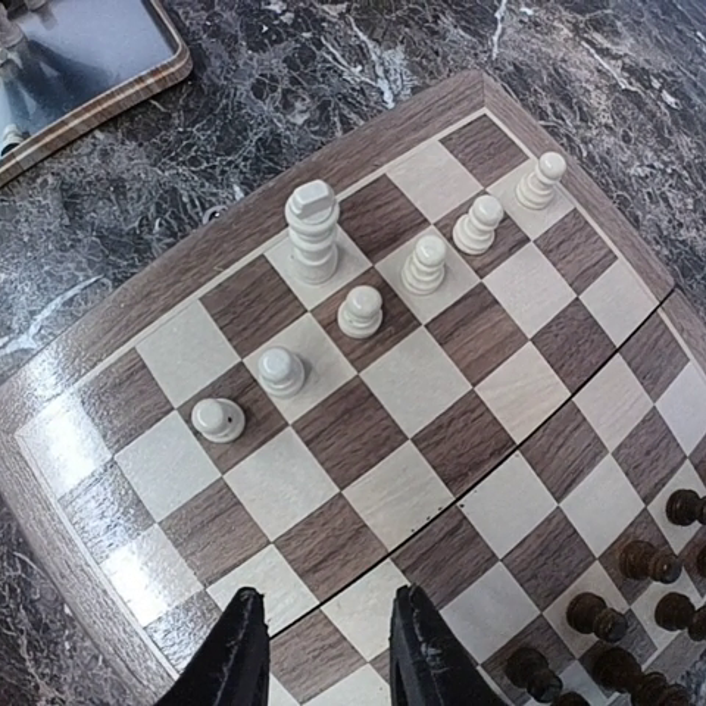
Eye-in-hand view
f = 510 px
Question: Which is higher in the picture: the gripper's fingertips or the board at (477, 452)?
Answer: the board at (477, 452)

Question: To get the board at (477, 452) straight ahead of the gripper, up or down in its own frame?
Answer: down

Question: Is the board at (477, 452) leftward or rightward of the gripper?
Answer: right

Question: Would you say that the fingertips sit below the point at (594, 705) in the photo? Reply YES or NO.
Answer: NO

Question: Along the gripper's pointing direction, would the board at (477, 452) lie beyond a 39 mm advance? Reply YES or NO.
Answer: YES

